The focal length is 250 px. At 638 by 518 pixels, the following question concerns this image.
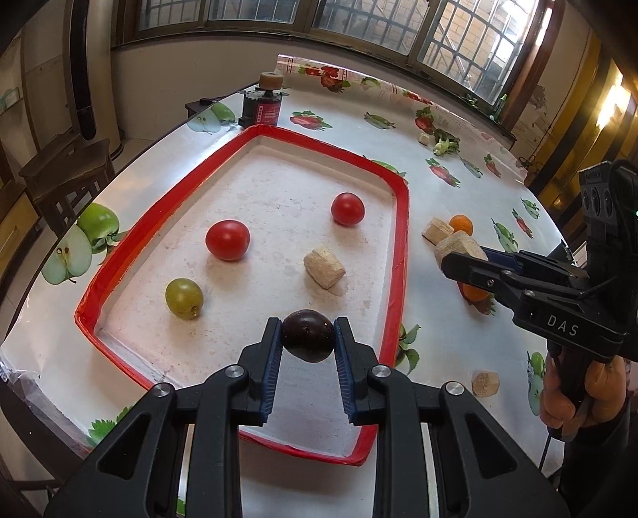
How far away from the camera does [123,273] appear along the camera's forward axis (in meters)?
0.149

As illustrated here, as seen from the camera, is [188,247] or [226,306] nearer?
[226,306]

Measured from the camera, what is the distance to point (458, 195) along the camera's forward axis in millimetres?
362

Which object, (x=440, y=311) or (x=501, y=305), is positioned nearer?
(x=440, y=311)

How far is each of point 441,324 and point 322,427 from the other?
0.475ft

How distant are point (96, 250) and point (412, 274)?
0.301 meters

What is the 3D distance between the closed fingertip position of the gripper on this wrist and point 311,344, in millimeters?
22

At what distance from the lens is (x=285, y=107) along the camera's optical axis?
0.411m

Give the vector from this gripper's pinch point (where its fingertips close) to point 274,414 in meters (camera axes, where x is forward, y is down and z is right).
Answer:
(0.003, 0.062, -0.020)

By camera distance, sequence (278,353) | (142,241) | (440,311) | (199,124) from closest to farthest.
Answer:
(278,353) < (142,241) < (440,311) < (199,124)

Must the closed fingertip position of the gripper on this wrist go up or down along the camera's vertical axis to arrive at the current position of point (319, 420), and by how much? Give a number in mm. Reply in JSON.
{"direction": "down", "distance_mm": 70}

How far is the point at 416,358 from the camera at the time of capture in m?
0.177

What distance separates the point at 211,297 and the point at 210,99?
1.268 m

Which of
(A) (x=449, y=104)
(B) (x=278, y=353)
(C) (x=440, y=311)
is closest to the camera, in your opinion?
(B) (x=278, y=353)

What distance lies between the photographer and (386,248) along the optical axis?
240mm

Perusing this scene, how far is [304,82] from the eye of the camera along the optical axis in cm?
48.8

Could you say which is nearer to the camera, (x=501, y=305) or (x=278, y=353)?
(x=278, y=353)

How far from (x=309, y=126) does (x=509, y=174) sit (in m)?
0.708

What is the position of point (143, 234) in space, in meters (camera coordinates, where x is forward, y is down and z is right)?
(0.163, -0.021, -0.129)

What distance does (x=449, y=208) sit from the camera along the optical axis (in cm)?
32.6

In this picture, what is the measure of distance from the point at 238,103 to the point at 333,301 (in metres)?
0.361

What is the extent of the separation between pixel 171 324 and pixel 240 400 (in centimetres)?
11.0

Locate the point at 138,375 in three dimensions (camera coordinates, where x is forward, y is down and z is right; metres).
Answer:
(0.108, 0.067, -0.099)

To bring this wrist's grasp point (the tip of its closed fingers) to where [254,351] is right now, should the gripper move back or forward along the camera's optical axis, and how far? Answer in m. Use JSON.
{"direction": "back", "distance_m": 0.040}

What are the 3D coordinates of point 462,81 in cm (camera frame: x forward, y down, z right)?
(98.1, -111.6, 96.8)

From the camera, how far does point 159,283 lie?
0.164 meters

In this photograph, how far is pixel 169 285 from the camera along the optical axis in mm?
142
